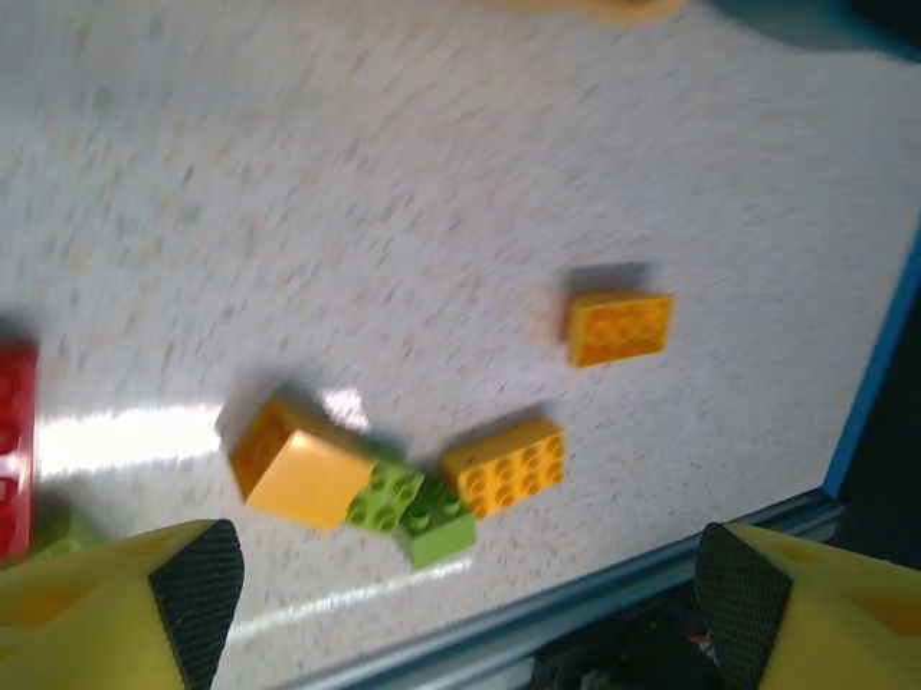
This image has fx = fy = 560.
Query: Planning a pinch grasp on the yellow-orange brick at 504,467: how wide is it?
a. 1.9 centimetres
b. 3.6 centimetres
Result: b
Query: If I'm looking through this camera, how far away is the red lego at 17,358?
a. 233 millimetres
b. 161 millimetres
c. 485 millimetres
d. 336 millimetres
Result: b
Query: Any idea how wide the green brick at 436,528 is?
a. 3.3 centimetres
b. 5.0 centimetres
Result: a
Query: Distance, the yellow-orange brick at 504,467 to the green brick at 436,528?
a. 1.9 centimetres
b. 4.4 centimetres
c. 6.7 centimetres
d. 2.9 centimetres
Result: b
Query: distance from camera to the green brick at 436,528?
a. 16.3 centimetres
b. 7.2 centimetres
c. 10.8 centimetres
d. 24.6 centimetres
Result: d
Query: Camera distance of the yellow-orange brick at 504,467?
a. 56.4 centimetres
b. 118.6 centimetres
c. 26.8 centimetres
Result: c
